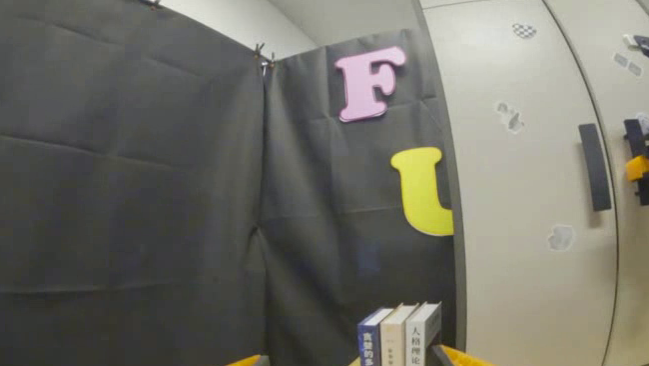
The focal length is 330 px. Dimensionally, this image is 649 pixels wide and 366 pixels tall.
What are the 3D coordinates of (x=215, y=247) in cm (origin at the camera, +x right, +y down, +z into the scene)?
(-35.6, 23.1, 97.0)

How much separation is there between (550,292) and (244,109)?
1217mm

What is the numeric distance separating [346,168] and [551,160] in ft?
2.572

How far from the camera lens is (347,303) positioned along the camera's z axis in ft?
3.458

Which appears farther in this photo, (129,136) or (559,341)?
(129,136)

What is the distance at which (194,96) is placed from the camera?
40.48 inches

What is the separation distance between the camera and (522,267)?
1.347 feet

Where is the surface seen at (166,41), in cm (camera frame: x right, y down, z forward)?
(-57.2, -57.7, 93.9)

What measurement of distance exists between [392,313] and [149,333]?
0.664m

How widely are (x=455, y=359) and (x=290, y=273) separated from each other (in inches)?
41.98

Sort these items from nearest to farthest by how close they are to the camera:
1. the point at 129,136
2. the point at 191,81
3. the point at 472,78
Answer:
1. the point at 472,78
2. the point at 129,136
3. the point at 191,81

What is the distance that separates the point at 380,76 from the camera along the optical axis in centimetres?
117.0

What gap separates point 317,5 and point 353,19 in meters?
0.378

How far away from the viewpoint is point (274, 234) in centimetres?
116.6

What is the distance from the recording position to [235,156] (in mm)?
1152

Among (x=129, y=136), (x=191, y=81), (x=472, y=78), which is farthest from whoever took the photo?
(x=191, y=81)

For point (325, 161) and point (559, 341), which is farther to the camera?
point (325, 161)

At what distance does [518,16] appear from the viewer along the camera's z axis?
0.458 meters

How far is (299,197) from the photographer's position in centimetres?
116.5

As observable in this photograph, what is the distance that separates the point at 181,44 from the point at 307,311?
1220mm

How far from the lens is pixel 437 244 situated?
38.09 inches

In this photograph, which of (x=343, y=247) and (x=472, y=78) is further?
(x=343, y=247)

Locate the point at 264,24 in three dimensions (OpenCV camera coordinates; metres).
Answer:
(-0.468, -1.344, 2.092)
